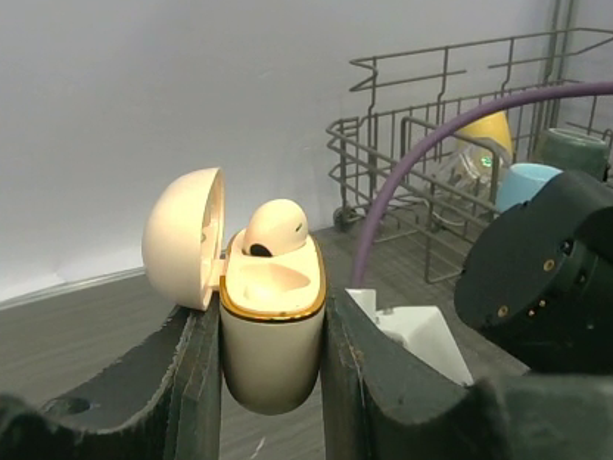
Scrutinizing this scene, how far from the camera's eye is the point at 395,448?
0.052 meters

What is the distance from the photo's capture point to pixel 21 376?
0.538 meters

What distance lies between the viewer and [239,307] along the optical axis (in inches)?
4.56

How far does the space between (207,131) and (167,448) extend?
687 mm

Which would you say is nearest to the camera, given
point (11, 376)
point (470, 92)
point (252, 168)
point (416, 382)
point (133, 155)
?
point (416, 382)

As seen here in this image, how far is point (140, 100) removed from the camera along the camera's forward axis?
680mm

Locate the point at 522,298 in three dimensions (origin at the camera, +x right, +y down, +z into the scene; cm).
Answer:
(7.1, 2.3, 19.3)

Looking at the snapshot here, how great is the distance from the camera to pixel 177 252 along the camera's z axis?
113 millimetres

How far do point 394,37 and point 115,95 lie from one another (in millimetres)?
393

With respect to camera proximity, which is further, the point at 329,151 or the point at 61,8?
the point at 329,151

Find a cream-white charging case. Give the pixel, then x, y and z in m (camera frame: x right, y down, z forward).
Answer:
(273, 356), at (-0.007, 0.025, 0.116)

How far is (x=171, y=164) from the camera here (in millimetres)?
730

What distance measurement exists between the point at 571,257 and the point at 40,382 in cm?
49.5

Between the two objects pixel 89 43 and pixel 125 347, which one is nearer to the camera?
pixel 125 347

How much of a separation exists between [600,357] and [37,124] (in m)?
0.615

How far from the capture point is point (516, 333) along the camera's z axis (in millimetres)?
195

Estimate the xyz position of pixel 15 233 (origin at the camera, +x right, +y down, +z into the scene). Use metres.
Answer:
(-0.344, 0.004, 0.667)

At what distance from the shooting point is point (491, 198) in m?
0.670
